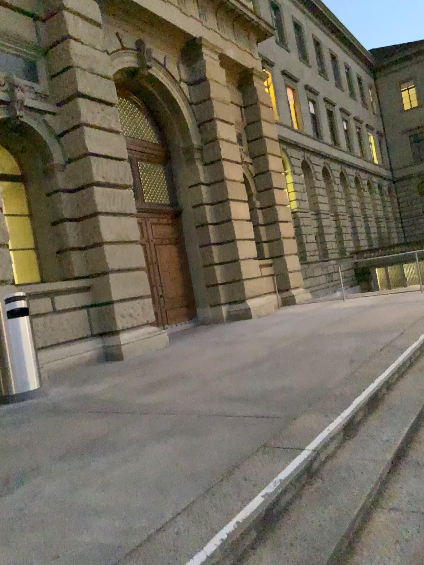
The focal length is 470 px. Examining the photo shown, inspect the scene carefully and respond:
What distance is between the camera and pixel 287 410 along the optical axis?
11.2 ft

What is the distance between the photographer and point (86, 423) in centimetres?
394

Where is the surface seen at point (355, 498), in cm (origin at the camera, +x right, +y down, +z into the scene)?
(71, 109, 230)

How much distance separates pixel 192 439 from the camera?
123 inches

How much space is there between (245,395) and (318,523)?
1.92m

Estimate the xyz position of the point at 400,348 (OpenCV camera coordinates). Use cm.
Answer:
(191, 73, 475)

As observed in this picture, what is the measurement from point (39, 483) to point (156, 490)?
802 millimetres

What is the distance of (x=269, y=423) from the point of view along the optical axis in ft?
10.5

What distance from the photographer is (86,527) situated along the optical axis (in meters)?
2.14

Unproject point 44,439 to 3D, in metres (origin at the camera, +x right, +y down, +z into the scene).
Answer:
(-1.30, 1.27, 3.67)

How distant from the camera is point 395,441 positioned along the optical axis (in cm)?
294

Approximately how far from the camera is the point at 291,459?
254 centimetres

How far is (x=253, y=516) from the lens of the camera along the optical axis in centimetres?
205

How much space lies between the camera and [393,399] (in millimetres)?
3697
